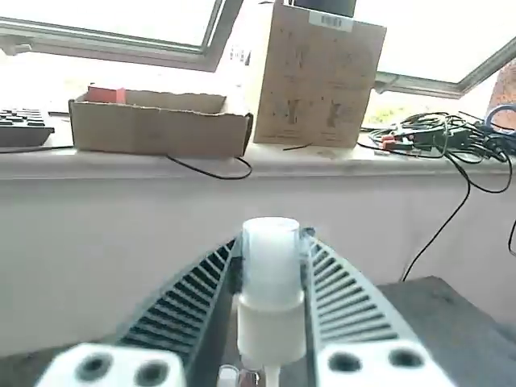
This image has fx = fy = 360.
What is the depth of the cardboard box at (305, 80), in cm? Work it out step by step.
Physical span ~ 18.3 cm
Edge pixels: (250, 67), (369, 95)
Span in the image = sqrt((369 - 250)**2 + (95 - 67)**2) = 122 px
Distance from the camera = focal length * physical span / span in the image = 360 * 18.3 / 122 = 54.0 cm
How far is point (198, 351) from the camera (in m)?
0.085
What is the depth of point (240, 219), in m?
0.515
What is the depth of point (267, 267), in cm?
12.1
